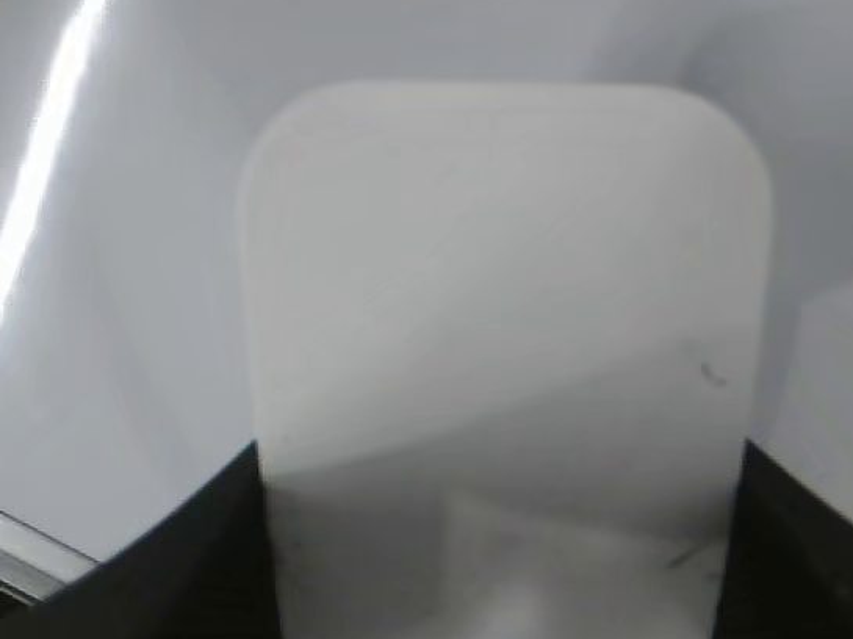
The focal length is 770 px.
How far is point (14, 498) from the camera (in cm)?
21.0
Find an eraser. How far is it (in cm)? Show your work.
Position in the image: (501, 328)
Endpoints: (252, 400), (750, 400)
Size in pixels = 750 - 252 = 498 px
Actual size ≈ 6.0 cm
Depth = focal length * actual size / size in pixels = 770 * 6.0 / 498 = 9.3 cm
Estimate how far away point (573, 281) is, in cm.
8.8
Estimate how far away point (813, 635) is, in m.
0.080
